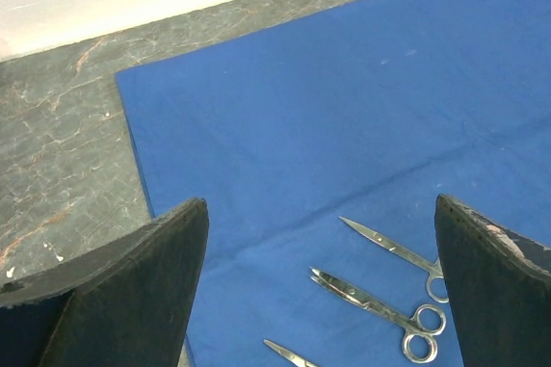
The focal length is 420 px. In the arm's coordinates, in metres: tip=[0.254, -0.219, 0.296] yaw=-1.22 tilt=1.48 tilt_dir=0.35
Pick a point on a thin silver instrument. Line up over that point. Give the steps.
Thin silver instrument: at (292, 355)
Going straight down, the gripper lands at: (318, 346)
Gap right in the picture ≈ -0.023 m
Gap up in the picture ≈ -0.008 m
Picture right, in the arm's axes = (cos(yaw), sin(yaw)) = (cos(-1.22), sin(-1.22)) = (0.344, -0.939)
Picture up, in the arm's axes = (-sin(yaw), cos(yaw)) = (0.939, 0.344)
Move = gap right · picture right + gap up · picture up = -0.023 · (0.344, -0.939) + (-0.008) · (0.939, 0.344) = (-0.015, 0.019) m
New position = tip + move = (0.254, -0.219) + (-0.015, 0.019) = (0.239, -0.200) m
Length of the move = √((-0.015)² + 0.019²) = 0.024 m
Lined up before the move (within 0.02 m)? 0.024 ≥ 0.02, so no
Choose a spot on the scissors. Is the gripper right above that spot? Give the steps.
Scissors: at (356, 297)
Going straight down, the gripper lands at: (318, 346)
Gap right in the picture ≈ 0.037 m
Gap up in the picture ≈ 0.043 m
Picture right, in the arm's axes = (cos(yaw), sin(yaw)) = (cos(-1.22), sin(-1.22)) = (0.344, -0.939)
Picture up, in the arm's axes = (-sin(yaw), cos(yaw)) = (0.939, 0.344)
Move = gap right · picture right + gap up · picture up = 0.037 · (0.344, -0.939) + 0.043 · (0.939, 0.344) = (0.053, -0.020) m
New position = tip + move = (0.254, -0.219) + (0.053, -0.020) = (0.307, -0.239) m
Length of the move = √(0.053² + (-0.020)²) = 0.057 m
Lined up (within 0.02 m)? 0.057 ≥ 0.02, so no
